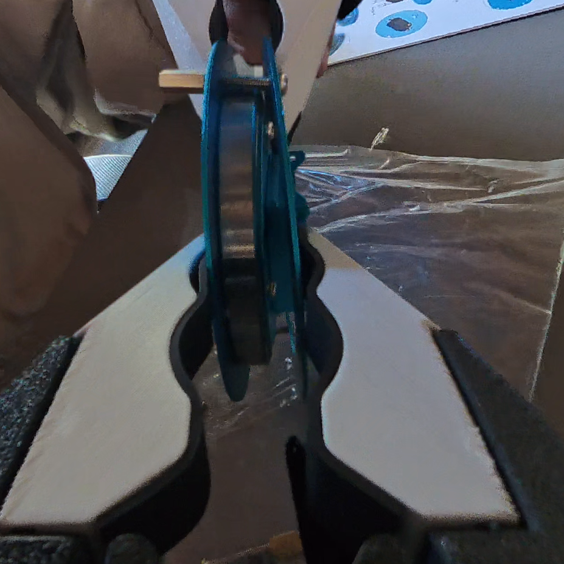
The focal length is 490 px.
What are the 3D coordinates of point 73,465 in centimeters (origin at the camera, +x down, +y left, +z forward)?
(2.6, 3.0, 6.8)

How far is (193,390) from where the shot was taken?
81 mm

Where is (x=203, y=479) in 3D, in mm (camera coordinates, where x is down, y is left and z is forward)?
(30, 12, 74)

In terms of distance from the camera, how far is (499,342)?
21.0cm

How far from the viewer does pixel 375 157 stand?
12.04 inches

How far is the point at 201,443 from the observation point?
7.3cm

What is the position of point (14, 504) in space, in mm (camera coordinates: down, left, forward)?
(30, 35, 63)

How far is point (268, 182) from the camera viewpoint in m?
0.12

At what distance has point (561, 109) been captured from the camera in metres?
0.29

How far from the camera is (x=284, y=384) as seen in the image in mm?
222

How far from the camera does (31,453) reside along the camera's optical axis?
0.07 m

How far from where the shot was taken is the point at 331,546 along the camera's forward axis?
0.17 m
